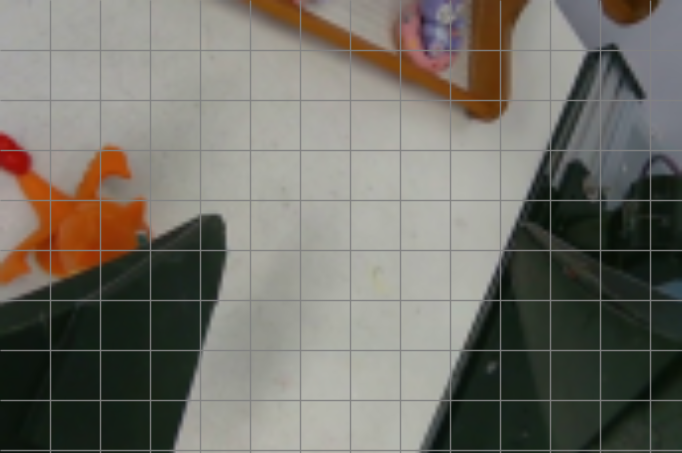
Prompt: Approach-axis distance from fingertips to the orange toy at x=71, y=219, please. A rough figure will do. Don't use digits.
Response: Five centimetres

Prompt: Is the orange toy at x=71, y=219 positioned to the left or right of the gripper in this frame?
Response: Left

